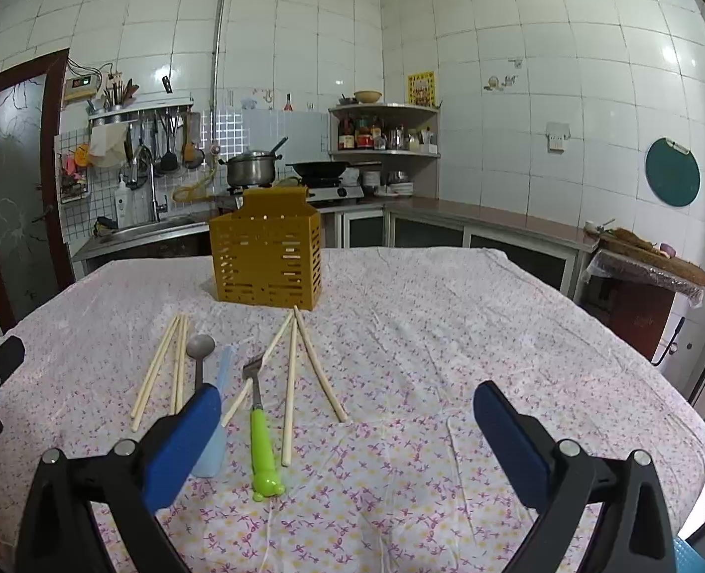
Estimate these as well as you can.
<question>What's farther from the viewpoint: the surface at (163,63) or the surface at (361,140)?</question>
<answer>The surface at (361,140).</answer>
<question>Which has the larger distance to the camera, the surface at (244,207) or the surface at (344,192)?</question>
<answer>The surface at (344,192).</answer>
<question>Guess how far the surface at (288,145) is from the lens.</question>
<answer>Approx. 1.79 m.</answer>
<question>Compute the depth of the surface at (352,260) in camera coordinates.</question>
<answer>Approx. 0.64 m.</answer>
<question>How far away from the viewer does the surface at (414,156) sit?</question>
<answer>Approx. 2.06 m.</answer>
